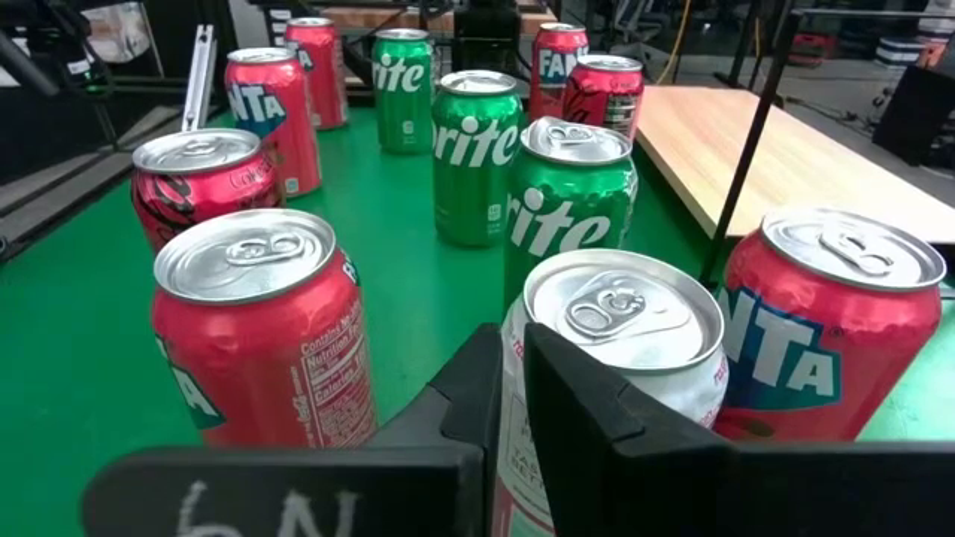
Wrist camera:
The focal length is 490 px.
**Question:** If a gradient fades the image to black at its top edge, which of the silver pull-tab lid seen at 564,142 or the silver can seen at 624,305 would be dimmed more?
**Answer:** the silver pull-tab lid

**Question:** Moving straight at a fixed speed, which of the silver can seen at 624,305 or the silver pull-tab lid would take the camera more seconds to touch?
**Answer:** the silver pull-tab lid

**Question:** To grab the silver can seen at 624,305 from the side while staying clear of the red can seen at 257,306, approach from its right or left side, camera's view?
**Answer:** right

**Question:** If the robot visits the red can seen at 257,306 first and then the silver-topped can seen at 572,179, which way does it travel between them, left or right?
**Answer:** right

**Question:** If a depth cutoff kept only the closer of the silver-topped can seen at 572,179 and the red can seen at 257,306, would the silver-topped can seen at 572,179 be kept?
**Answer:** no

